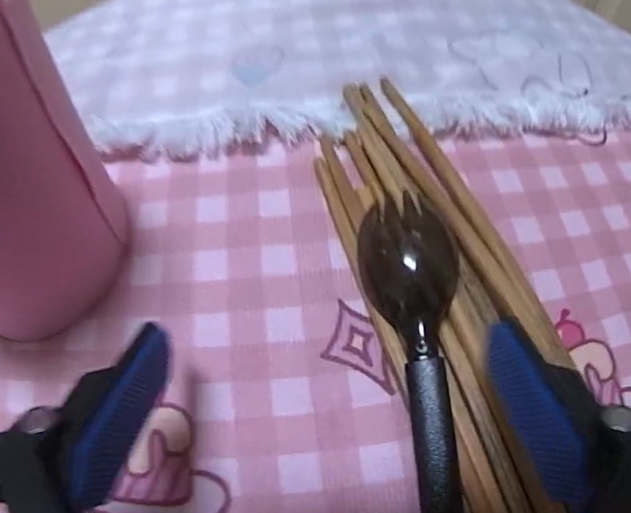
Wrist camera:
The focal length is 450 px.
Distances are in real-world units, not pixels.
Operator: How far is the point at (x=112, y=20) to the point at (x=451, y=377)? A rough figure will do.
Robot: 28 cm.
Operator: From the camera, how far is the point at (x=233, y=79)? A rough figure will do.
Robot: 20 cm.
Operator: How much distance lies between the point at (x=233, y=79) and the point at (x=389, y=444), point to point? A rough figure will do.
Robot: 17 cm.
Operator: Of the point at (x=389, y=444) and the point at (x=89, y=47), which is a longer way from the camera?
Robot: The point at (x=89, y=47).
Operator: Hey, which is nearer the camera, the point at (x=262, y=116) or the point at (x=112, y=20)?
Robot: The point at (x=262, y=116).
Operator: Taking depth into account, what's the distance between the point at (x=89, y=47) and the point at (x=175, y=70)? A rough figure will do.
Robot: 7 cm.
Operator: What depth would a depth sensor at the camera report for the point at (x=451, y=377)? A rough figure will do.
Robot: 13 cm.
